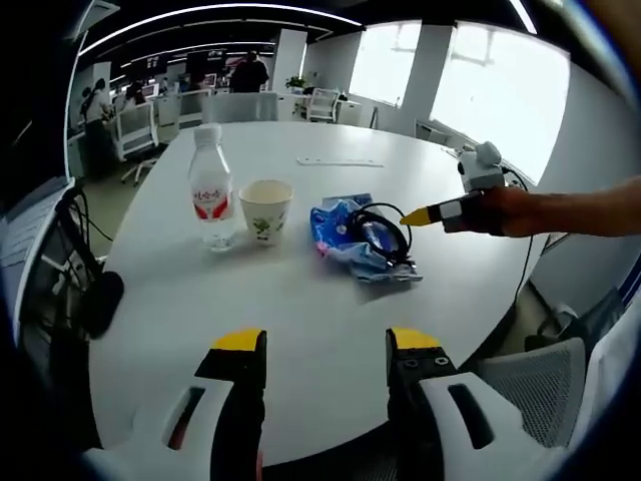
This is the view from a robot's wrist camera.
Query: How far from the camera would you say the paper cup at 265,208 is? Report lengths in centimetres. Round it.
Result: About 25 cm
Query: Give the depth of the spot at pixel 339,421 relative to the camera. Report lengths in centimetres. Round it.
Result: About 15 cm
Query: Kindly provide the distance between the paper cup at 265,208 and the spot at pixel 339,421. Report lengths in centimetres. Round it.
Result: About 25 cm
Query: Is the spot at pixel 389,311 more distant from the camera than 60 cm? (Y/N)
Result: N
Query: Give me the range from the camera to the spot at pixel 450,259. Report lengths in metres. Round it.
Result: About 0.36 m
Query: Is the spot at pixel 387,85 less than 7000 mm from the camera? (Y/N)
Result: Y
